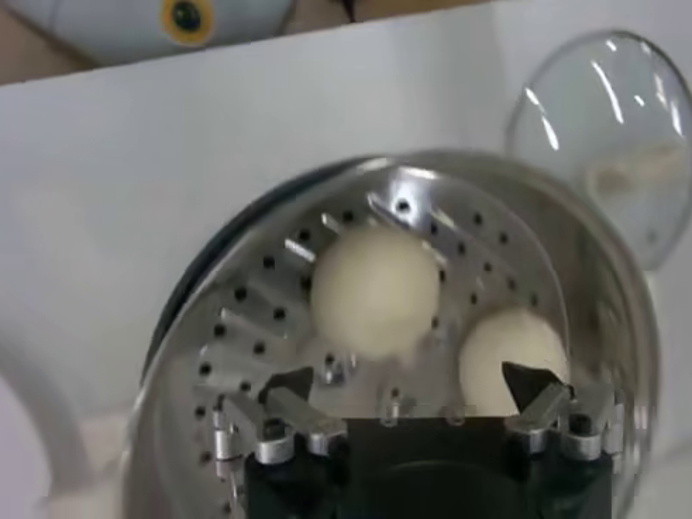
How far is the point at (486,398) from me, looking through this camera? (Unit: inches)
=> Roughly 12.0 inches from the viewpoint.
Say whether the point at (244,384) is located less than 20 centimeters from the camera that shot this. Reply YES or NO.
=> NO
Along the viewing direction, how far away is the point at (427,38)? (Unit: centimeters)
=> The point at (427,38) sits about 43.2 centimeters away.
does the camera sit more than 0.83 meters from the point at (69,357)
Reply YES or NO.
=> NO
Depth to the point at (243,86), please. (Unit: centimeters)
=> 39.3 centimeters from the camera.
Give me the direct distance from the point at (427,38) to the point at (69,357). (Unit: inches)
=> About 16.1 inches apart.
